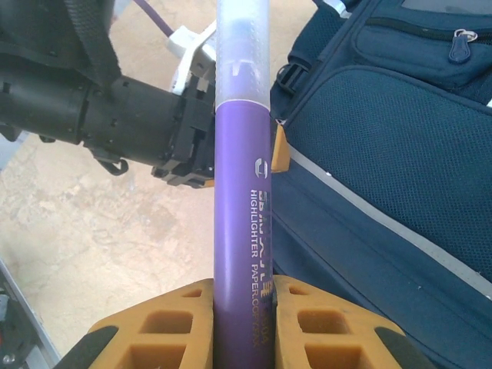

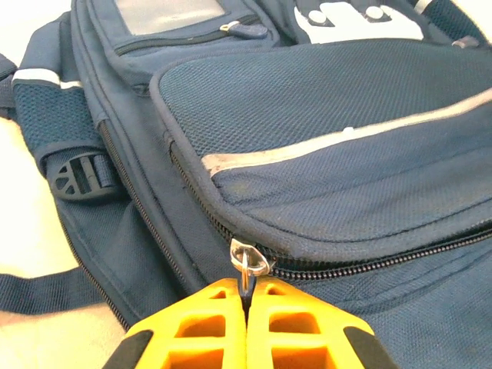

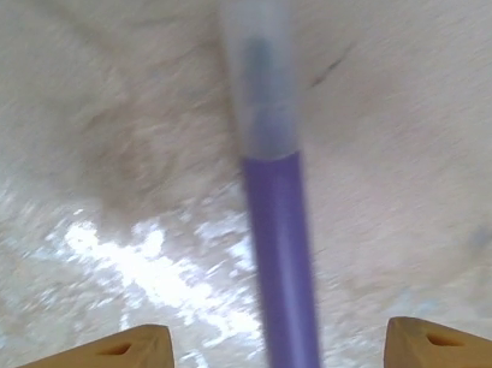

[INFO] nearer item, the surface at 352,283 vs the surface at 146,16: The surface at 146,16.
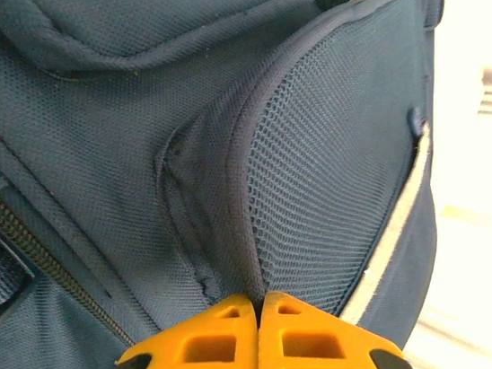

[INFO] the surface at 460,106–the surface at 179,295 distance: 60.8 cm.
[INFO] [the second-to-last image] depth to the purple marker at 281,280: 12.6 cm.
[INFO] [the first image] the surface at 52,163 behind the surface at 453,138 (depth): 31.6 cm.
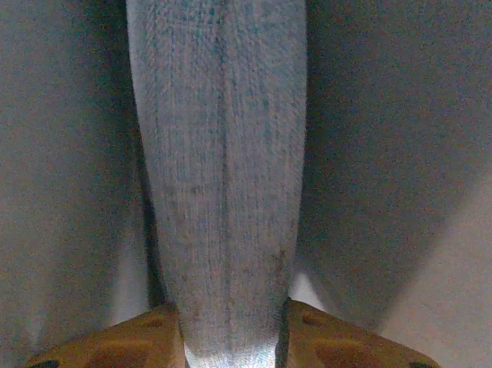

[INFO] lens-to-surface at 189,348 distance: 8.8 cm.
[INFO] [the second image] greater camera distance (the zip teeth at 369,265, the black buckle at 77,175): The black buckle.
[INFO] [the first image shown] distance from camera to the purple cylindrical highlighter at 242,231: 7.1 cm.
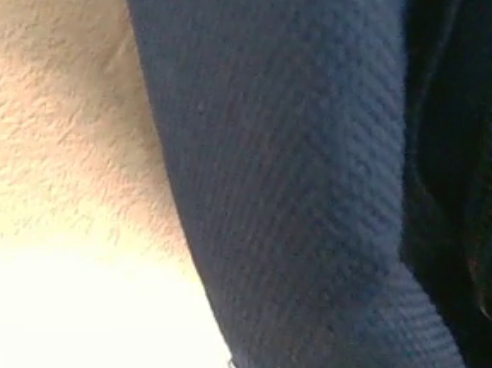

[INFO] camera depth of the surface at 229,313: 7.9 cm.
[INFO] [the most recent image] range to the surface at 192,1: 6.5 cm.
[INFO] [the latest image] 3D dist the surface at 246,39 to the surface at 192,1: 0.8 cm.
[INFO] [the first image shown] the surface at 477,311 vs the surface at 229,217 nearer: The surface at 229,217.
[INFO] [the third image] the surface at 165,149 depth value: 11.8 cm.
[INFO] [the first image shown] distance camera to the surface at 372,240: 21.0 cm.
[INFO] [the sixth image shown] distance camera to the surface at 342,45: 5.9 cm.
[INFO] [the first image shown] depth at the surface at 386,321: 6.6 cm.
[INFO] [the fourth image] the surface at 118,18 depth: 8.6 cm.
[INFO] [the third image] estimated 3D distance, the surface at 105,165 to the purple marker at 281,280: 5.4 cm.
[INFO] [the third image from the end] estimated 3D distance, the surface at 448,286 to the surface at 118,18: 74.4 cm.
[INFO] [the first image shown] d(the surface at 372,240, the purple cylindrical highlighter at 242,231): 16.8 cm.
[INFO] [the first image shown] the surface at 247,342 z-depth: 6.7 cm.
